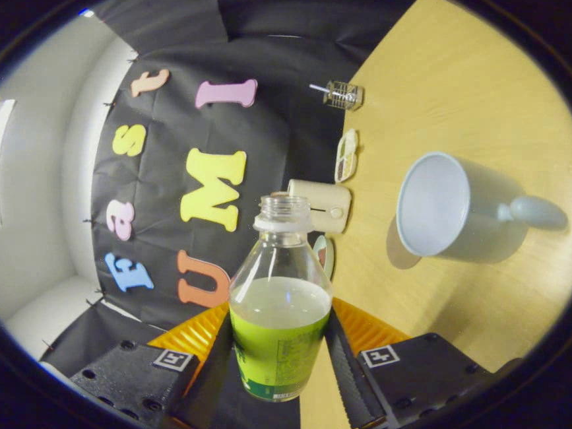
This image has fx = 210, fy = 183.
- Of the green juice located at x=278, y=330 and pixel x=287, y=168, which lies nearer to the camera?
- The green juice located at x=278, y=330, it seems.
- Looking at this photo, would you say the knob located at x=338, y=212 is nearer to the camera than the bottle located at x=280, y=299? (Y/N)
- N.
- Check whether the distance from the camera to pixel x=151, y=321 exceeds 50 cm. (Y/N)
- Y.
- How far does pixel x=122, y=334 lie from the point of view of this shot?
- The depth is 77.3 cm.
